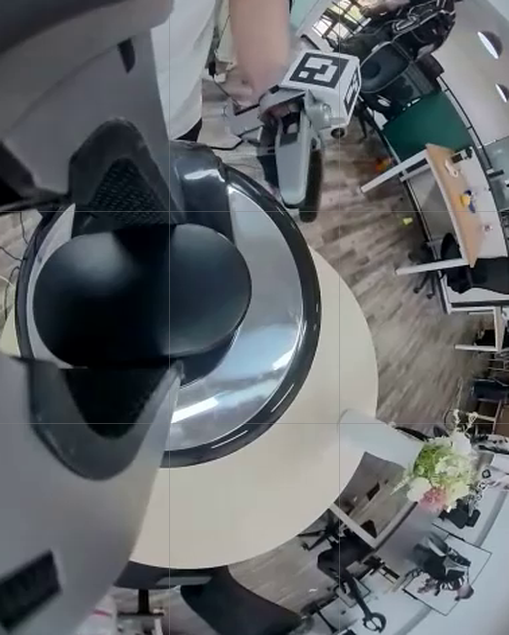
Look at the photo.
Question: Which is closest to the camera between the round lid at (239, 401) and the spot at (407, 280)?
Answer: The round lid at (239, 401)

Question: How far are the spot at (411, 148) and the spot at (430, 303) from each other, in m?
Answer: 1.91 metres

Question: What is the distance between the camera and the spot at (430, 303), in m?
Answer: 2.05 metres

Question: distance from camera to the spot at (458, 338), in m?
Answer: 2.46 metres

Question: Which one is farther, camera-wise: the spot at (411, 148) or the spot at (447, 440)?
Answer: The spot at (411, 148)

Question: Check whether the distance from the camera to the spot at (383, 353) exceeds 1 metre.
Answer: Yes

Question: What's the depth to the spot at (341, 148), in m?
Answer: 1.49 metres

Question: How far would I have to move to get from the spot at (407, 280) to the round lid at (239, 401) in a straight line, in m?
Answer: 2.44 metres

